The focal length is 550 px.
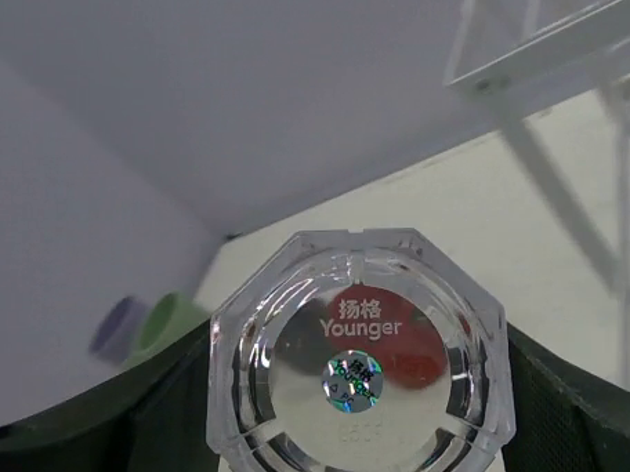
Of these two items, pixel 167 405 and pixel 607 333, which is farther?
pixel 607 333

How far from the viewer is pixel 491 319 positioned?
117mm

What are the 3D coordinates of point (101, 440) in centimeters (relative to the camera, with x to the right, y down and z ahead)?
(-2.7, 2.6, 7.1)

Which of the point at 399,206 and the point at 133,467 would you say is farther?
the point at 399,206

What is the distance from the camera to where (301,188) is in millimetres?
890

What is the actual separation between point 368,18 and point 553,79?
0.221 m

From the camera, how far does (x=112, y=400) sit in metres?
0.089

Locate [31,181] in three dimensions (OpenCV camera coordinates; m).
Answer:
(-0.441, -0.085, 0.888)

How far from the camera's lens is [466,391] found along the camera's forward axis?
108 mm

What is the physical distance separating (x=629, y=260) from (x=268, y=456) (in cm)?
38.9

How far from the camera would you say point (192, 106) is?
824mm

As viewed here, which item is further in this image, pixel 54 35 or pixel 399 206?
pixel 54 35

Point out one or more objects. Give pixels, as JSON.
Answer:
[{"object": "small clear glass", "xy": [361, 381]}]

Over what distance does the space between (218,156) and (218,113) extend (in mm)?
94

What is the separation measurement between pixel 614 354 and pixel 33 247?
815 mm

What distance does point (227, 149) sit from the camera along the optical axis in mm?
875

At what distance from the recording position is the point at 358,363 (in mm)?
107

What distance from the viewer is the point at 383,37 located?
63.1 cm
